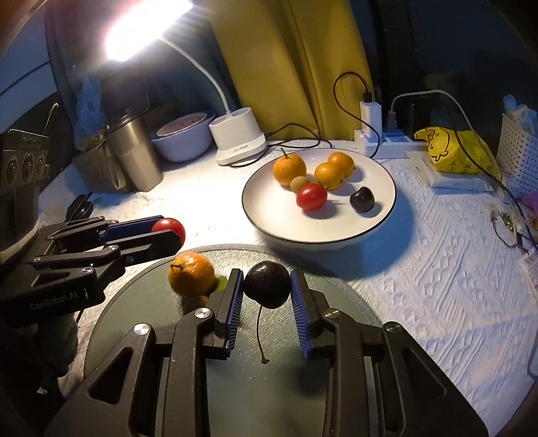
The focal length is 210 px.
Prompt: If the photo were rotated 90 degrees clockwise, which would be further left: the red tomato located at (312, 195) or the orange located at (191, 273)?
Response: the orange

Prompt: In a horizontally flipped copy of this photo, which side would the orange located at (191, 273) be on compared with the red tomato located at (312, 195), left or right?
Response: right

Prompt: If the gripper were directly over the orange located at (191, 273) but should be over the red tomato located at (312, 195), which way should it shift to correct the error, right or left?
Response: right

